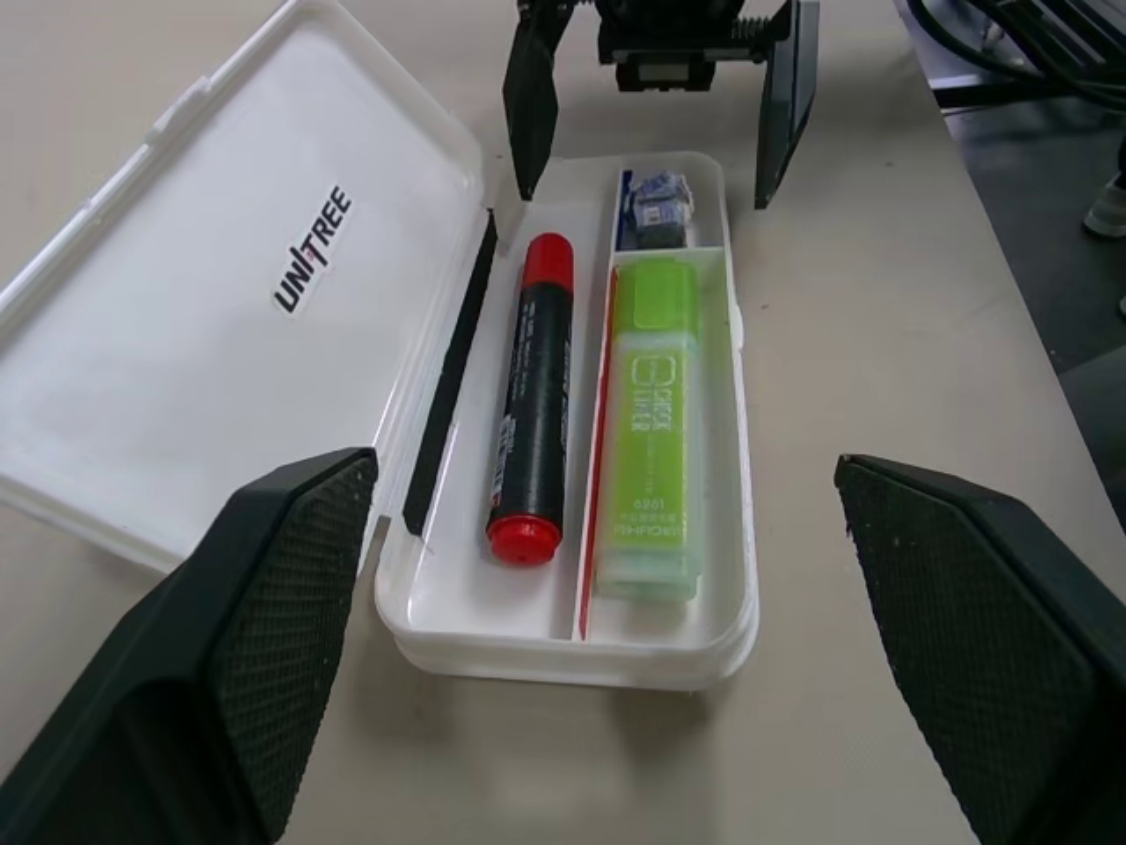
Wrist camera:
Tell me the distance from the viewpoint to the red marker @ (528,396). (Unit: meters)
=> 0.193 m.
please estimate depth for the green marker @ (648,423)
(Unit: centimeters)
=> 18.3 cm.
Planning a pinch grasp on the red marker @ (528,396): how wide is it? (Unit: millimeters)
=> 17 mm.
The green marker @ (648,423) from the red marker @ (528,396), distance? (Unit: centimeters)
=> 3.4 cm.
